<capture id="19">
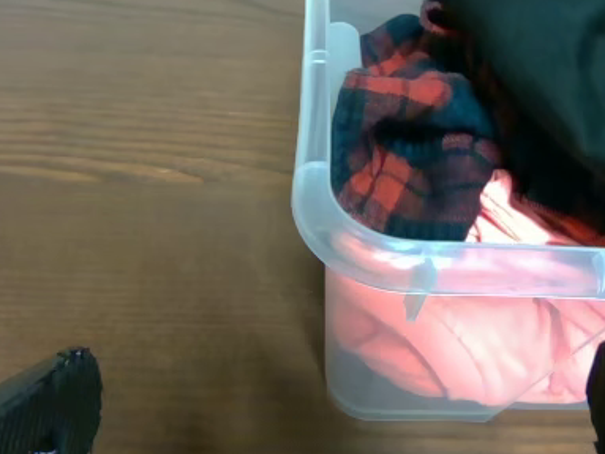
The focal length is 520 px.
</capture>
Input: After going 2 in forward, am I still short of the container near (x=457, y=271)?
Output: No
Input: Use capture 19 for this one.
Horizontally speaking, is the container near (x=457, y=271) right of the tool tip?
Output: Yes
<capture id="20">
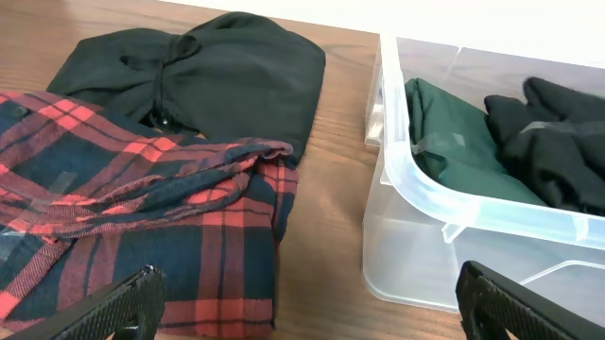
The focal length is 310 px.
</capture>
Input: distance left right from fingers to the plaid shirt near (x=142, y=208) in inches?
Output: 4.3 in left.
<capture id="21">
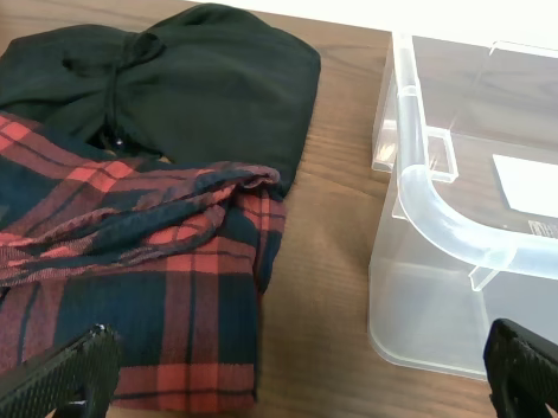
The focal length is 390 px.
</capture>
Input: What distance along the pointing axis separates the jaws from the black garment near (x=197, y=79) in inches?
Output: 10.4 in from the fingertips.
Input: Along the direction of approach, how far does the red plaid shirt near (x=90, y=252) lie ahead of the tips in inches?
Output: Roughly 4.1 in.
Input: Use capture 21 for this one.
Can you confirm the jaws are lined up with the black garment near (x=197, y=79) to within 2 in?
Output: No
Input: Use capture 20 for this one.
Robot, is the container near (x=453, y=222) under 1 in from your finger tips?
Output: No
